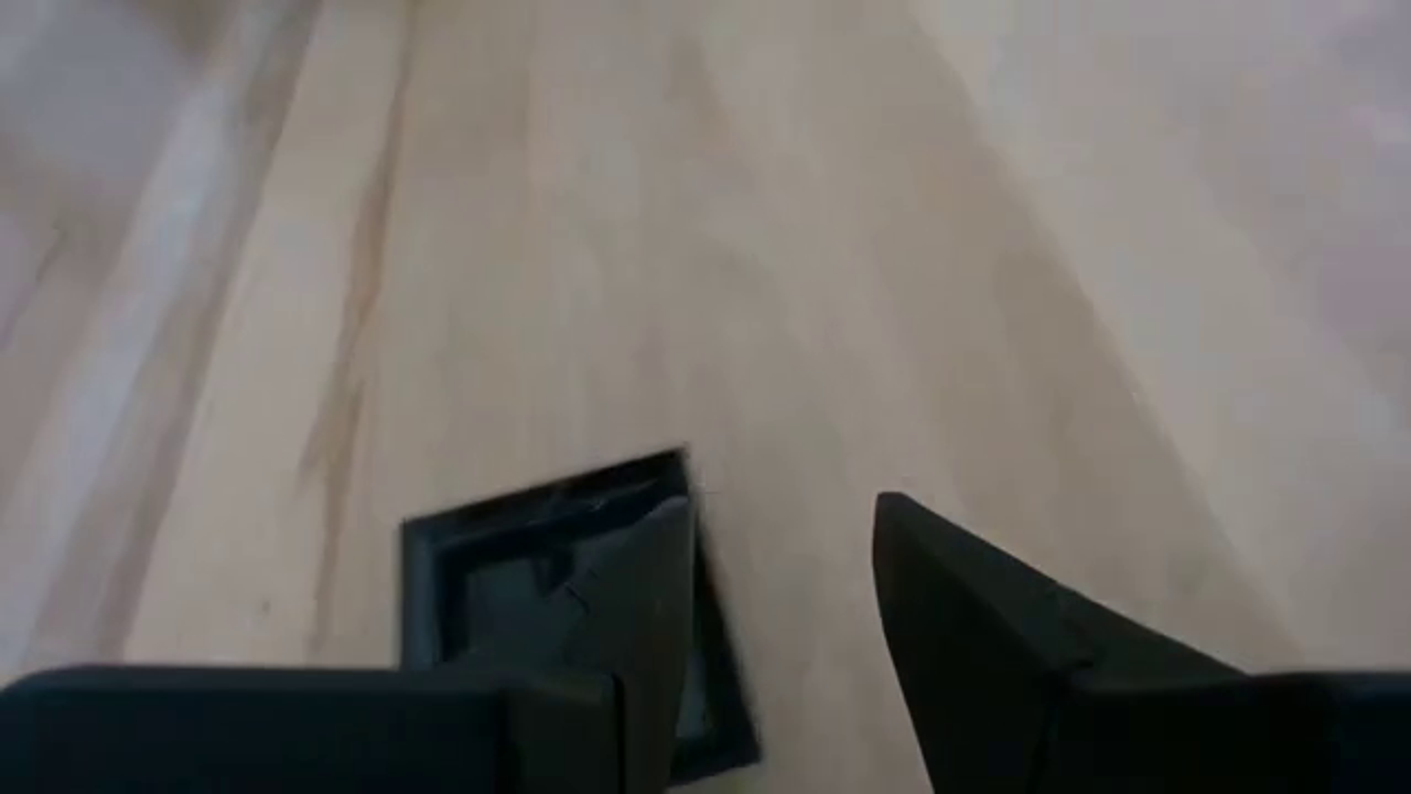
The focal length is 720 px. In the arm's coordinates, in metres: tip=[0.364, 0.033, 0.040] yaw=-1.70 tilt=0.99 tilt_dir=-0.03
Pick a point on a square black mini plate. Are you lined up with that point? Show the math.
Square black mini plate: pixel (492, 552)
Going straight down, the gripper lands at: (795, 617)
Error right in the picture ~ -0.064 m
Error up in the picture ~ 0.015 m
Picture right, in the arm's axes = (cos(yaw), sin(yaw)) = (cos(-1.70), sin(-1.70)) = (-0.129, -0.992)
Picture up, in the arm's axes = (-sin(yaw), cos(yaw)) = (0.992, -0.129)
Move = error right * picture right + error up * picture up = -0.064 * (-0.129, -0.992) + 0.015 * (0.992, -0.129) = (0.023, 0.062) m
Goal = tip + move = (0.364, 0.033) + (0.023, 0.062) = (0.387, 0.095) m
Distance to move = sqrt(0.023**2 + 0.062**2) = 0.066 m
Lined up (within 0.02 m)? 0.066 >= 0.02, so no
